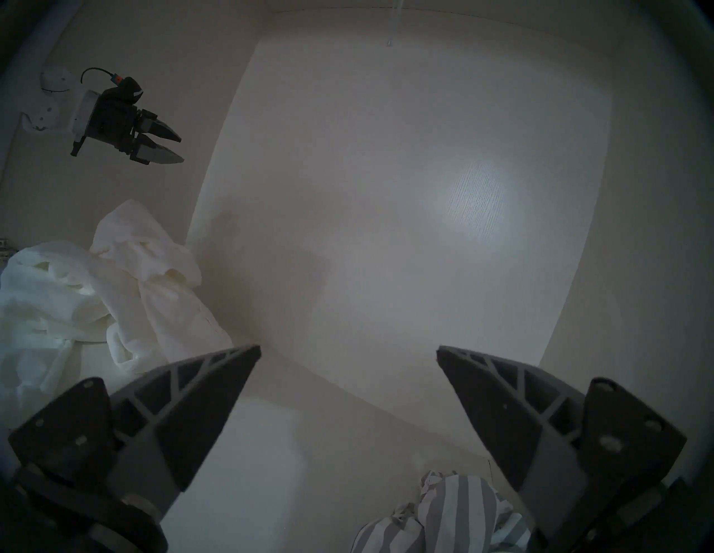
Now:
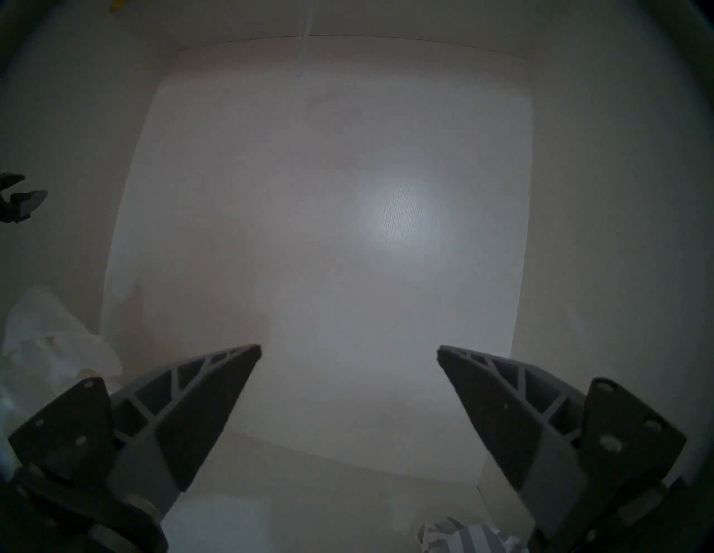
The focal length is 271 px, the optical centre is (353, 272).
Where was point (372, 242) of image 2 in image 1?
[436, 209]
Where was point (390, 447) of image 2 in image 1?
[416, 400]
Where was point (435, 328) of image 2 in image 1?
[480, 299]
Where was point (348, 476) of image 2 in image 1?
[373, 415]
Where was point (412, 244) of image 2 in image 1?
[474, 216]
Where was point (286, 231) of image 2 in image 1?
[358, 188]
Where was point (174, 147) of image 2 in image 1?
[268, 102]
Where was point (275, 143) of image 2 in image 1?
[360, 106]
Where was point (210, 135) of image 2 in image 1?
[301, 94]
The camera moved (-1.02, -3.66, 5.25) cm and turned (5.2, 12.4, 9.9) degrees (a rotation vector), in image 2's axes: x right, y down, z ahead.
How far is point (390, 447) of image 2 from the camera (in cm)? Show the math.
In image 1: (416, 400)
Lens distortion: too large to triangulate
Estimated depth ≈ 49.4 cm
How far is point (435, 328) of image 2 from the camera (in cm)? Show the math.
In image 1: (480, 299)
Lens distortion: small
Corrected for the turn = (480, 299) rotated by (-5.2, -12.4, -9.9) degrees = (420, 305)
Parallax in y = 305 - 328 = -23 px
Pixels from centre = 305 - 272 = 33 px
Depth = (focal length × move down - pixels from centre × move ahead) / parallax = (271 × (-3.66) - 33 × 5.25) / (-23) = (-991.86 - 173.25) / (-23) = -1165.11 / (-23) = 50.7 cm
